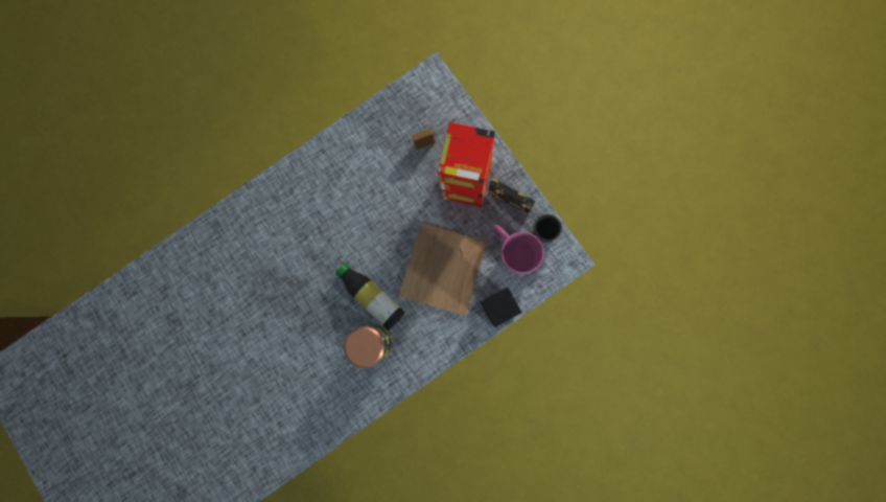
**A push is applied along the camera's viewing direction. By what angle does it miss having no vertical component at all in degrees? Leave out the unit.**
83

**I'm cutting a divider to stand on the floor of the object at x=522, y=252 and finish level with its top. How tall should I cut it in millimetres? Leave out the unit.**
75

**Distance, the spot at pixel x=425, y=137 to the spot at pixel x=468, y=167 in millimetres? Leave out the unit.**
211

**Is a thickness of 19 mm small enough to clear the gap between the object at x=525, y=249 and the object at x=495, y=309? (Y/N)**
Y

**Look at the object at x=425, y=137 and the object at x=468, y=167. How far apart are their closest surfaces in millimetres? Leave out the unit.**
52

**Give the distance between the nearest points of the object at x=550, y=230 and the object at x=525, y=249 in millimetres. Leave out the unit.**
8

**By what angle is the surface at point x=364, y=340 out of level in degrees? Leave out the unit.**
0

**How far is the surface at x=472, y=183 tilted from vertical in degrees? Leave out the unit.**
1

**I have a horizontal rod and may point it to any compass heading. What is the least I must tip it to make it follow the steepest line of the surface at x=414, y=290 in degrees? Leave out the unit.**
0

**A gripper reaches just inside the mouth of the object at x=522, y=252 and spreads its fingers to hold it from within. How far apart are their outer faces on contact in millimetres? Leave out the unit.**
75

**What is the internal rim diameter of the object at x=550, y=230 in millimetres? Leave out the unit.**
46

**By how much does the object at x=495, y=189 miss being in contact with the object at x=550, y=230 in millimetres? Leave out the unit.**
22

